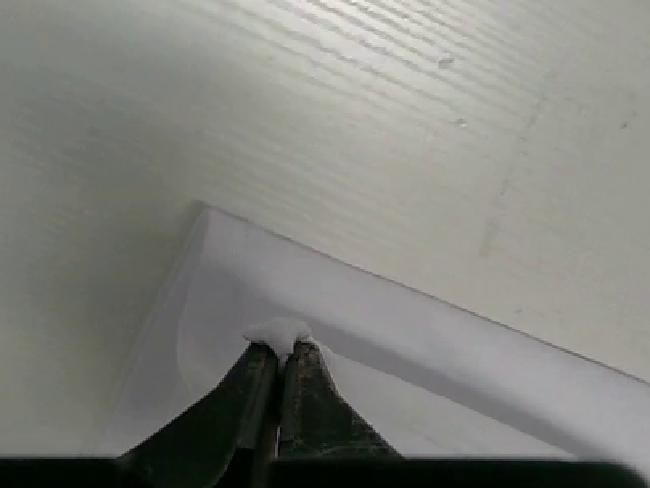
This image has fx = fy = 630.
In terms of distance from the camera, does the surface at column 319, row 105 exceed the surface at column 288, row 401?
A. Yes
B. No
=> A
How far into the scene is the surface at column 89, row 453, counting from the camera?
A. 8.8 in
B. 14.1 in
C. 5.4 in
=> A
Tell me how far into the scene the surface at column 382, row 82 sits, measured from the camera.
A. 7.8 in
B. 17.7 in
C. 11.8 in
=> A
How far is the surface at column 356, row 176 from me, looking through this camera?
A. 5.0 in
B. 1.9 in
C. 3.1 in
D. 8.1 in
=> D
